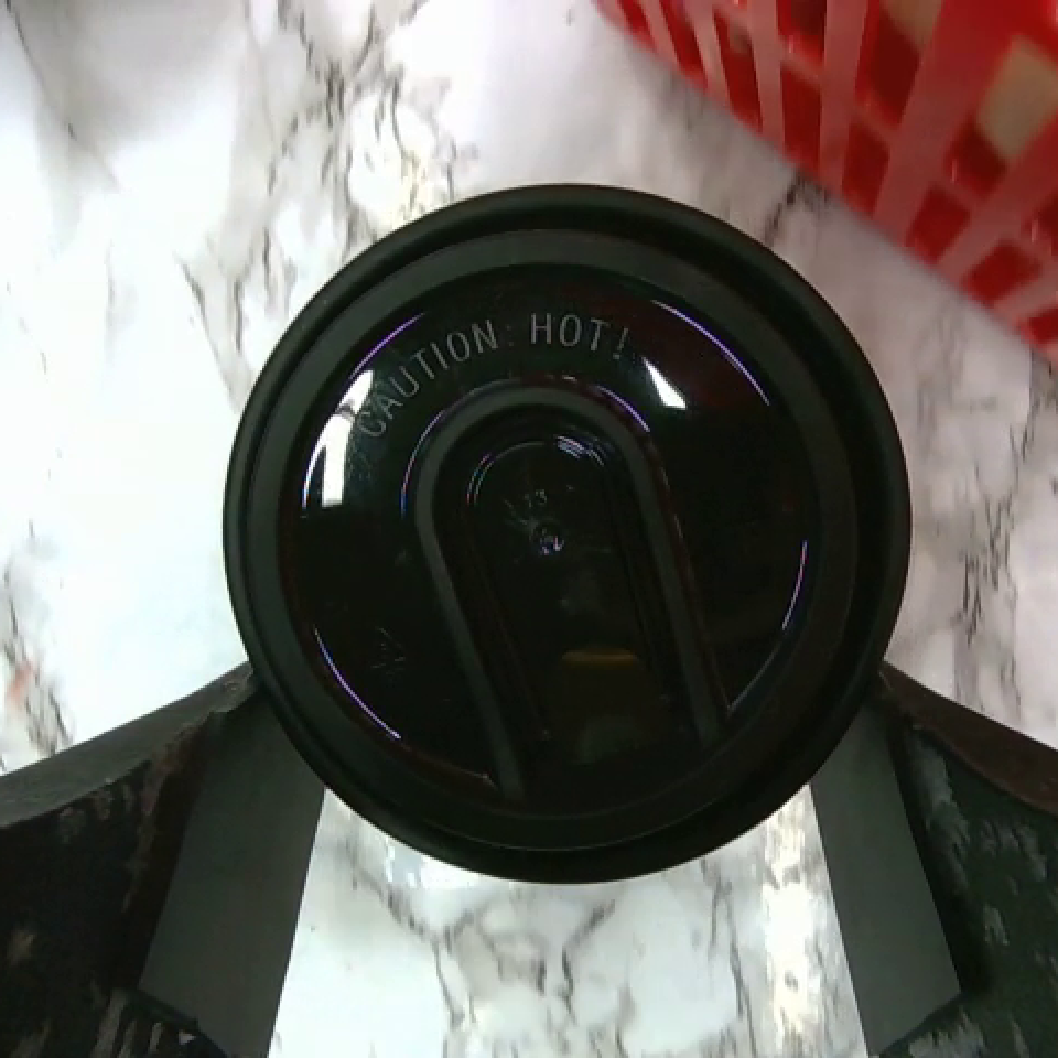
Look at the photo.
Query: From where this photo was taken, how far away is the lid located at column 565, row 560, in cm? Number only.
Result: 10.3
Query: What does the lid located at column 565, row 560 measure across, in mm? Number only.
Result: 84
